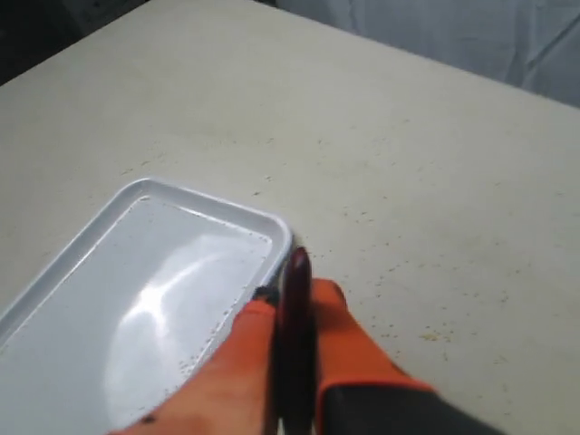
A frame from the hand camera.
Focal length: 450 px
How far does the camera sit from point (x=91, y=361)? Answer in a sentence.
From where the picture was taken, point (x=91, y=361) is about 32.7 centimetres away.
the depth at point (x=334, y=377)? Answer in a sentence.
The picture puts point (x=334, y=377) at a depth of 7.3 centimetres.
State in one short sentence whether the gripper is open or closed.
The gripper looks closed around a slender object.
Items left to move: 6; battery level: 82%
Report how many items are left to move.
6 items
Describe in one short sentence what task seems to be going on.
A slender object is being moved near an empty tray, perhaps to be put in it.
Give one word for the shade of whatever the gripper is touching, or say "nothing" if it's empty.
Dark
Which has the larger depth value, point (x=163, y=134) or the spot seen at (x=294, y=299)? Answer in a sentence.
Looking at point (x=163, y=134) and the spot seen at (x=294, y=299), the one further back is point (x=163, y=134).
